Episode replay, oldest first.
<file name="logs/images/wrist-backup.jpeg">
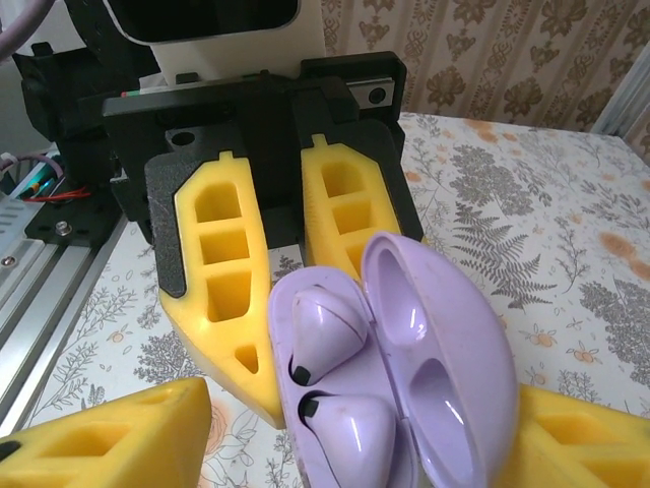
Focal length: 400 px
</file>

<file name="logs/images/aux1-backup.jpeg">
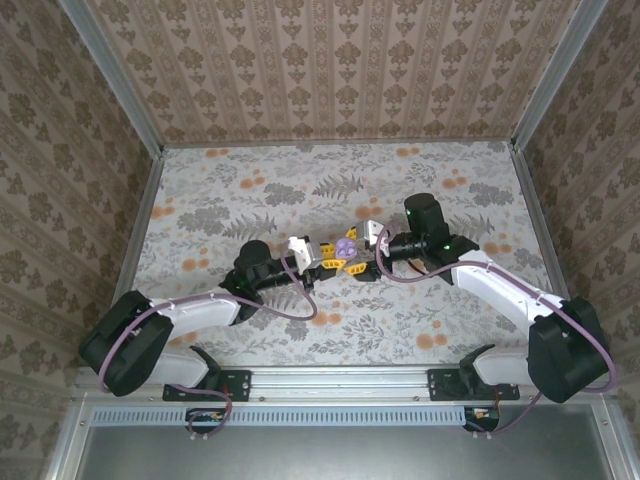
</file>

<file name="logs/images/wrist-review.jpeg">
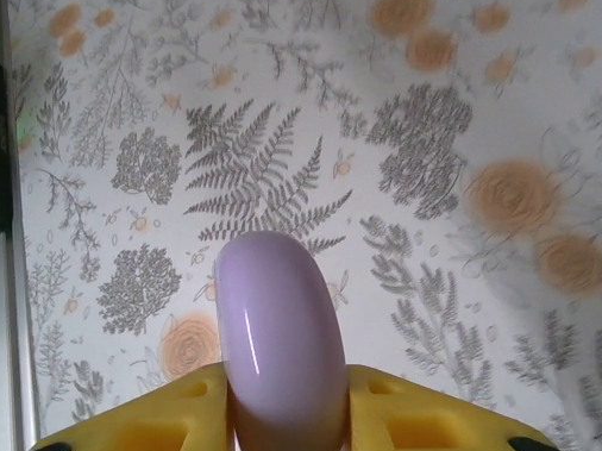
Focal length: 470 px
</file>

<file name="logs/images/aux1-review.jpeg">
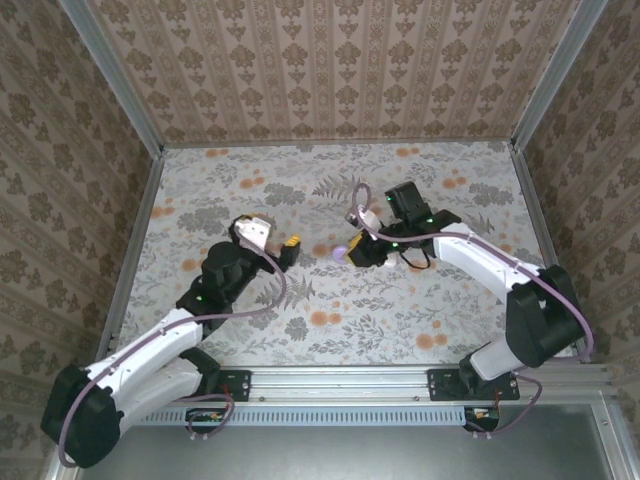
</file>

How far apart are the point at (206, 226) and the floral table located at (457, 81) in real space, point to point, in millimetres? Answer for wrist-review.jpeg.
175
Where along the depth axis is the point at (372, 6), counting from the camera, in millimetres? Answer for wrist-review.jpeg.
312
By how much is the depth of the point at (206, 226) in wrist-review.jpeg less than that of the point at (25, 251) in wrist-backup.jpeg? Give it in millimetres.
61
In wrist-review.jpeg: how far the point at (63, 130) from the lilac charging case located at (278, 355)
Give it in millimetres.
374
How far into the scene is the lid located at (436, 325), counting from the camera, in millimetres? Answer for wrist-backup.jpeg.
63
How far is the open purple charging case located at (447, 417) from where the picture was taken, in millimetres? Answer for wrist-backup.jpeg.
66
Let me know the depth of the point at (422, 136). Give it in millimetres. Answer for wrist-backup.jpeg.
590
